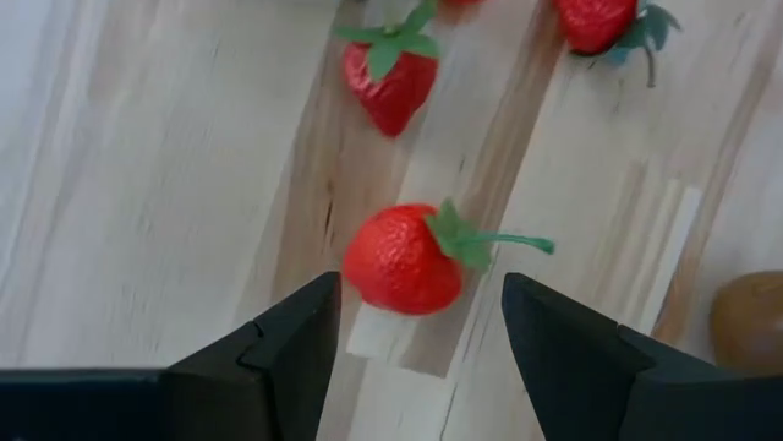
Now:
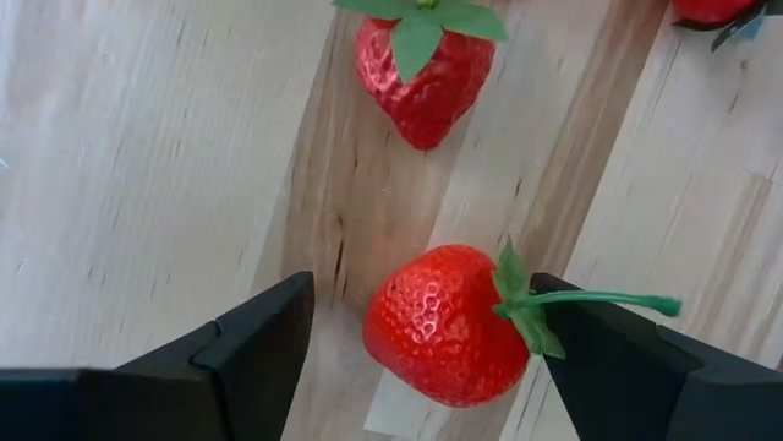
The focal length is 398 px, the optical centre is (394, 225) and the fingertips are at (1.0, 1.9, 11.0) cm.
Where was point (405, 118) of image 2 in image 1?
[377, 110]
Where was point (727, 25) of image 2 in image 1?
[601, 53]
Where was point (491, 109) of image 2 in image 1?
[439, 107]
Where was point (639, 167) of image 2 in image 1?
[551, 152]
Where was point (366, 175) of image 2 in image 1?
[349, 152]
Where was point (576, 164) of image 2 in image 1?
[504, 149]
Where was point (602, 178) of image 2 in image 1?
[523, 159]
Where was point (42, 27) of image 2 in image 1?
[117, 38]
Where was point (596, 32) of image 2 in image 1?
[516, 55]
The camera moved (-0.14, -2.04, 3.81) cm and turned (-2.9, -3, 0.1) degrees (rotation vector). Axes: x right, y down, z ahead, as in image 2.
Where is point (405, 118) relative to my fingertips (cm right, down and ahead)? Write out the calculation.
Same point in image 1: (377, 110)
Lens distortion: small
Corrected for the turn = (377, 110) rotated by (2.9, 3, -0.1) degrees = (398, 88)
Parallax in y = 88 − 118 = -30 px
Pixels from centre = 88 − 225 = -137 px
Depth = (focal length × move down − pixels from centre × move ahead) / parallax = (398 × (-2.04) − (-137) × 3.81) / (-30) = (-811.92 − (-521.97)) / (-30) = -289.95 / (-30) = 9.7 cm
Right of the camera = (x − centre x) × depth / focal length = (405 − 394) × 9.7 / 398 = 0.3 cm
Down from the camera = (y − centre y) × depth / focal length = (118 − 225) × 9.7 / 398 = -2.6 cm
Offset = (right, down, depth) − fingertips = (0.3, -2.6, 9.7) − (1.0, 1.9, 11.0) = (-0.7, -4.5, -1.3) cm
Between the fingers? no
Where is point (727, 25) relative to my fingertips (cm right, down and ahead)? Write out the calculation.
Same point in image 1: (601, 53)
Lens distortion: small
Corrected for the turn = (601, 53) rotated by (2.9, 3, -0.1) degrees = (633, 23)
Parallax in x = 633 − 727 = -94 px
Pixels from centre = 633 − 394 = 239 px
Depth = (focal length × move right − pixels from centre × move ahead) / parallax = (398 × (-0.14) − 239 × 3.81) / (-94) = (-55.72 − 910.59) / (-94) = -966.31 / (-94) = 10.3 cm
Right of the camera = (x − centre x) × depth / focal length = (727 − 394) × 10.3 / 398 = 8.6 cm
Down from the camera = (y − centre y) × depth / focal length = (25 − 225) × 10.3 / 398 = -5.2 cm
Offset = (right, down, depth) − fingertips = (8.6, -5.2, 10.3) − (1.0, 1.9, 11.0) = (7.6, -7.1, -0.7) cm
Between the fingers? no
